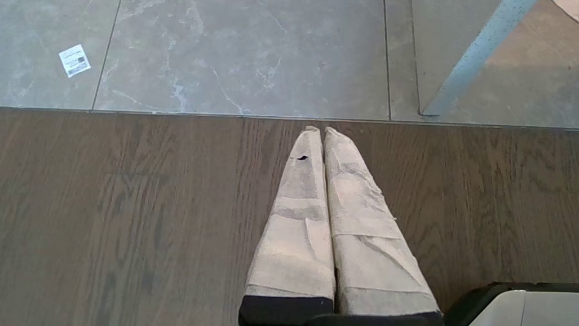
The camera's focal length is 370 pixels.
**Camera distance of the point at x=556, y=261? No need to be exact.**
68 cm

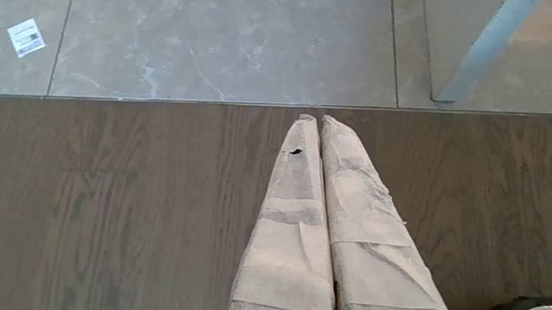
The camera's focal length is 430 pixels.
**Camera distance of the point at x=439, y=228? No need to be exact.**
70 cm

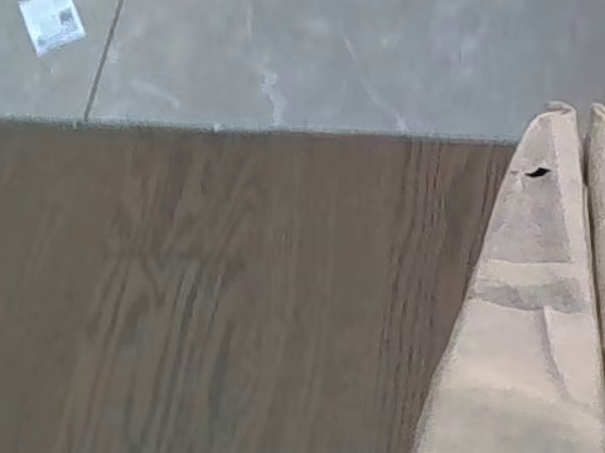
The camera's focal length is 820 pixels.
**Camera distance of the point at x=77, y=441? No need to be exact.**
77 cm

